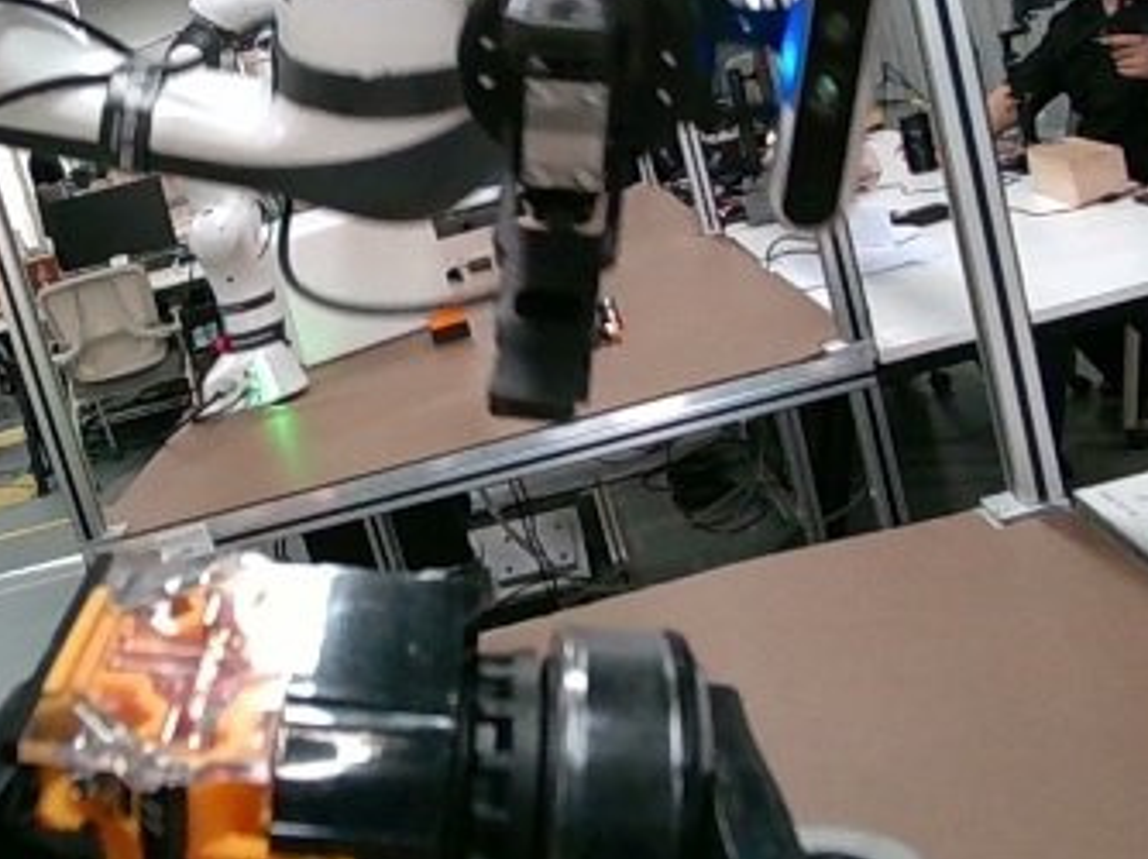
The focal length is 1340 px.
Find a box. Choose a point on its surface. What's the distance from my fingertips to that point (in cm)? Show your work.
Where the fingertips would meet: at (384, 744), depth ≈ 16.4 cm
Box: at (1070, 170), depth ≈ 250.7 cm
Forward = object depth − fingertip depth = 250.7 − 16.4 = 234.3 cm
Right of the fingertips ≈ 114.3 cm
Down from the fingertips ≈ -23.0 cm
Distance = √(forward² + right² + down²) = √(234.3² + 114.3² + (-23.0)²) = 261.7 cm
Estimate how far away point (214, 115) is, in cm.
46.6
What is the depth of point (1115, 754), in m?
0.873
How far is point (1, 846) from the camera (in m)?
0.128
